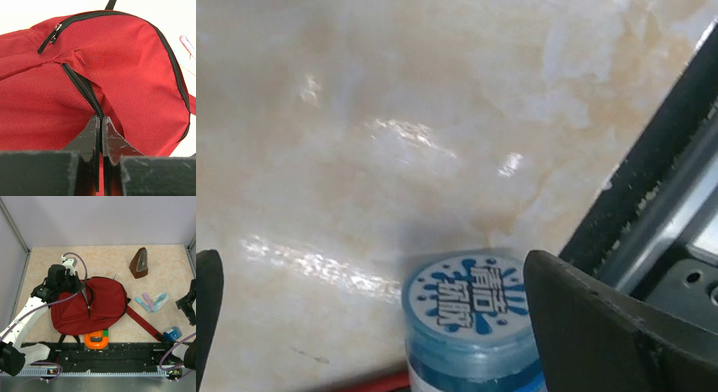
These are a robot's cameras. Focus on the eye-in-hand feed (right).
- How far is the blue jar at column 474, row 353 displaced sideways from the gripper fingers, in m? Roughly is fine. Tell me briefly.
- Approximately 0.04 metres right.
